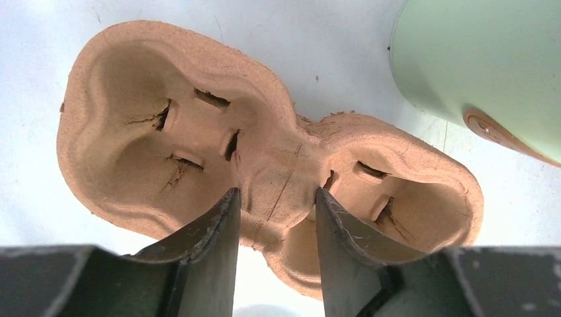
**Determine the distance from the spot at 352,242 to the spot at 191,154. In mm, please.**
124 mm

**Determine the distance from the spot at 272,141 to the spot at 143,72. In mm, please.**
71 mm

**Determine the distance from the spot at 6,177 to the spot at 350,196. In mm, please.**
272 mm

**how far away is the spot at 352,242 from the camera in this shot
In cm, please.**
7.8 cm

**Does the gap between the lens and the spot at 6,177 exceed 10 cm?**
Yep

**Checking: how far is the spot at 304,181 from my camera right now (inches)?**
5.5 in

